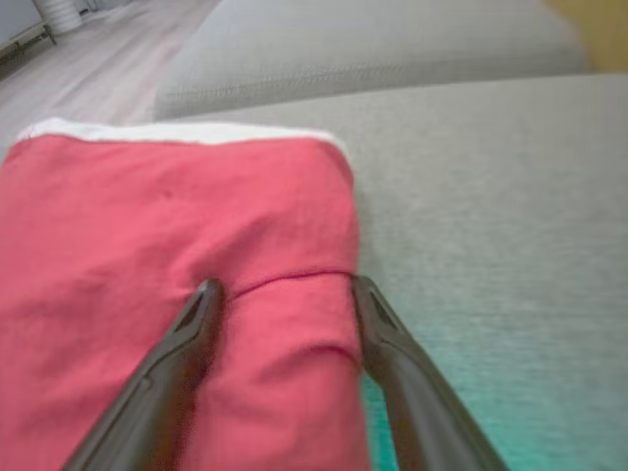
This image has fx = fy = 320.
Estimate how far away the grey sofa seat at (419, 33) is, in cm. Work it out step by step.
True span ≈ 49.2 cm
Edge pixels: (174, 61), (560, 18)
Span in the image = √((560 − 174)² + (61 − 18)²) = 388 px
Distance = focal length × true span ÷ span in the image = 320 × 49.2 ÷ 388 = 40.6 cm
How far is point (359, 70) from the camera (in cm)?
36.5
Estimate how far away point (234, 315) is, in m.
0.093
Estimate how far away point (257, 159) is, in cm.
11.6
